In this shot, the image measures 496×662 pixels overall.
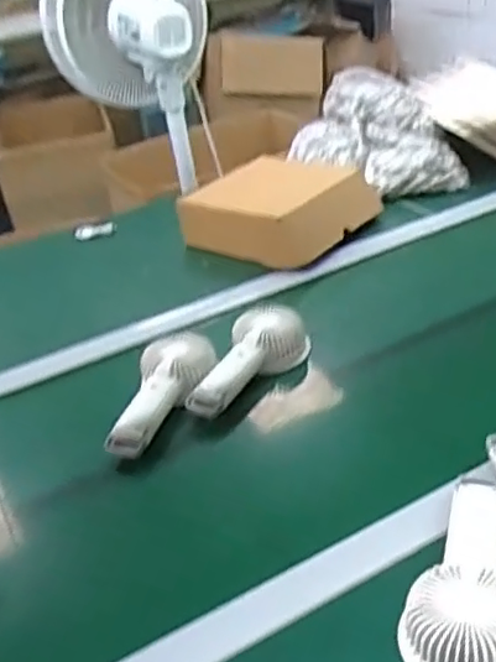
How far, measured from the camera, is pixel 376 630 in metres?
0.491

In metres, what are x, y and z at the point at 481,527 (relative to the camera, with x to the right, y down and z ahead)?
(0.180, 0.151, 0.539)

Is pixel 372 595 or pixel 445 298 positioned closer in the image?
pixel 372 595

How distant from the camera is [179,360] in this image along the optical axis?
2.528 feet

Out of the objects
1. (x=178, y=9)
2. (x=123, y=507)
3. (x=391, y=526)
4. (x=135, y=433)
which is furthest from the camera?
(x=178, y=9)

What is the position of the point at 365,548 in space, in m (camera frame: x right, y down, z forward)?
(0.095, 0.176, 0.572)

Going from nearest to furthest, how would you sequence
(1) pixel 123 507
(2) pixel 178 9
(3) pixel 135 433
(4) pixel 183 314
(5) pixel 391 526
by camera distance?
(5) pixel 391 526 → (1) pixel 123 507 → (3) pixel 135 433 → (4) pixel 183 314 → (2) pixel 178 9

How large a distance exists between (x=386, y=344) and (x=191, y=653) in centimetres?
44.7

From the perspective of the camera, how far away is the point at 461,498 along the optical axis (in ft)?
1.851

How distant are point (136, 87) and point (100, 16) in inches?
6.01

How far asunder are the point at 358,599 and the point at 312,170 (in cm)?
75.1

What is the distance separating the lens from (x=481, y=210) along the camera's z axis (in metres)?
1.065

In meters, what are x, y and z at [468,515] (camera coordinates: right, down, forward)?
(0.172, 0.144, 0.549)

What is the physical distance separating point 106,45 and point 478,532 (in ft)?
4.346

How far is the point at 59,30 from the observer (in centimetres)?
146.3

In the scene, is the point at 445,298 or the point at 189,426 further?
the point at 445,298

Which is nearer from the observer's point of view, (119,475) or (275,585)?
(275,585)

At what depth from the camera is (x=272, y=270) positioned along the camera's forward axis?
97.8 cm

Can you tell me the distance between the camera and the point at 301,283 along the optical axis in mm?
964

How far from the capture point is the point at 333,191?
1066 mm

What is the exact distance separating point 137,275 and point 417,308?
40.9 centimetres

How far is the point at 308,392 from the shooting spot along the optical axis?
775 mm

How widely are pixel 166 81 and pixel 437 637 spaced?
1.330m
